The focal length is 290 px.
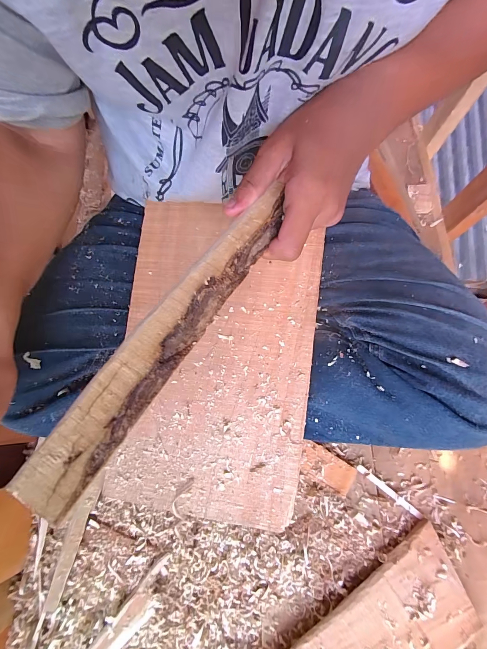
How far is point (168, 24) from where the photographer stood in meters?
0.17

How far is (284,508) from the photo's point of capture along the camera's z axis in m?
0.27

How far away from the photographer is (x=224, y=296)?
189 mm

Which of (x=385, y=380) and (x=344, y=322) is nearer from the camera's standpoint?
(x=385, y=380)

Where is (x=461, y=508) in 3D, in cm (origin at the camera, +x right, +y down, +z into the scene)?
(31.3, 26.5, 42.0)

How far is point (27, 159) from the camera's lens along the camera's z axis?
0.844ft

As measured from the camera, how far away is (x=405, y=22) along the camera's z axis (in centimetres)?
18.5

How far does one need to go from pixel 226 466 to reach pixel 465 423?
209 millimetres

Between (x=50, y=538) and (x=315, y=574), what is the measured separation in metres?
0.38

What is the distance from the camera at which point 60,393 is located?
29.9 centimetres

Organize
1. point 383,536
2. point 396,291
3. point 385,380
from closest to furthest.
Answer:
point 385,380, point 396,291, point 383,536

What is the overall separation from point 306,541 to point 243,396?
0.27 metres

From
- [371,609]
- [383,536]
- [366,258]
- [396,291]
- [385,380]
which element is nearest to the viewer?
[385,380]

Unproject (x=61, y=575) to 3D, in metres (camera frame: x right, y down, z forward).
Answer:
(-0.243, 0.335, 0.382)

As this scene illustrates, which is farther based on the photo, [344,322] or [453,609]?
[453,609]

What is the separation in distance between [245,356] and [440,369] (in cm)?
16.9

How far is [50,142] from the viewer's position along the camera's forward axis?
0.906ft

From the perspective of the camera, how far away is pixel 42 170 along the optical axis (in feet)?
0.86

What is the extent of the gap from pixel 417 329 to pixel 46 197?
13.64 inches

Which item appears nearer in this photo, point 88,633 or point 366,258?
point 366,258

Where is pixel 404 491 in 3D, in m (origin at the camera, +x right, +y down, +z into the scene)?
(0.238, 0.247, 0.431)

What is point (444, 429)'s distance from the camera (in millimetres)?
244

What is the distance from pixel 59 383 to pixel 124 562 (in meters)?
0.29
